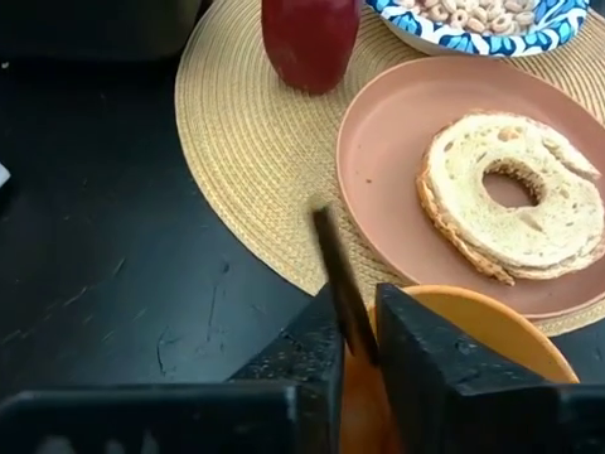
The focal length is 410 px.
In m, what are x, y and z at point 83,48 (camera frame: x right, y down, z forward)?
(-0.136, -0.111, 0.260)

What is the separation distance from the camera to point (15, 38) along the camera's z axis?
0.255m

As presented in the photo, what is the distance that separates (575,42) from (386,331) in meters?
0.366

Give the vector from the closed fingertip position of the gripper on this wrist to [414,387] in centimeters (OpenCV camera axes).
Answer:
(0.5, 0.9, -3.5)

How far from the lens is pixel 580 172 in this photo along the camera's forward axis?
0.239 metres

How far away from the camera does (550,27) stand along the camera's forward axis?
0.277 m

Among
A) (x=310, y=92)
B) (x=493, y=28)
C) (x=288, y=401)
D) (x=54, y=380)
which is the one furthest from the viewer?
(x=493, y=28)

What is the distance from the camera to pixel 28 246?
0.228 m

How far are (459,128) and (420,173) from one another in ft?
0.135

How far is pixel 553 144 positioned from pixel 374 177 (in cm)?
11.4

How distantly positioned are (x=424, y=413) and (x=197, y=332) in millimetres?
161

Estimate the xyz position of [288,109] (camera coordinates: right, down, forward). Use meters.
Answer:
(-0.010, -0.080, 0.280)

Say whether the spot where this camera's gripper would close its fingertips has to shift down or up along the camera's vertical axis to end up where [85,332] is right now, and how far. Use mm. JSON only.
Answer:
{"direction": "down", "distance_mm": 33}

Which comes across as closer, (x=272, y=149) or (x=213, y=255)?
(x=213, y=255)

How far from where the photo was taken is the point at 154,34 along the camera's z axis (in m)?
0.261

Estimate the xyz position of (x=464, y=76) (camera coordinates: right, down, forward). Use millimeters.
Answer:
(116, -108, 287)

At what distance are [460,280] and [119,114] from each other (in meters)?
0.237

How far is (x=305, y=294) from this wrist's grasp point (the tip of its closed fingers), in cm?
11.5

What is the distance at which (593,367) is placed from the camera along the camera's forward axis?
209 mm

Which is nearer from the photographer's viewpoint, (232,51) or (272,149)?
(272,149)

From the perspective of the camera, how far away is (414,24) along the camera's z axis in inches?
10.31

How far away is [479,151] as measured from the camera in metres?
0.242

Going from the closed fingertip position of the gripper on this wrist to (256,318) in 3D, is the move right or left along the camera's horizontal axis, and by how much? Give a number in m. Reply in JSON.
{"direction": "left", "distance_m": 0.039}

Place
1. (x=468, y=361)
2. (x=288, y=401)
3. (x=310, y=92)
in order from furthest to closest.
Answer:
(x=310, y=92), (x=468, y=361), (x=288, y=401)

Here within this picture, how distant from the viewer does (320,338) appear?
72mm

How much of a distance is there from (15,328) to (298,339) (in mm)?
198

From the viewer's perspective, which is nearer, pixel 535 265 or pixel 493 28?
pixel 535 265
